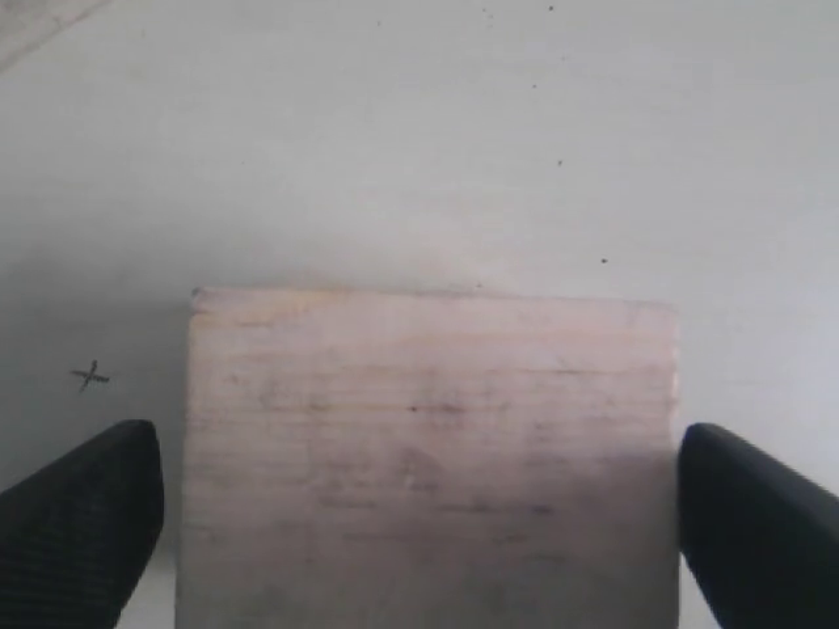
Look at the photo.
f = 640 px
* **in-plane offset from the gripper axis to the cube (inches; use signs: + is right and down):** [+0.0, -0.5]
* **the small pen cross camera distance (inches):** 7.0
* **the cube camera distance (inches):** 4.1
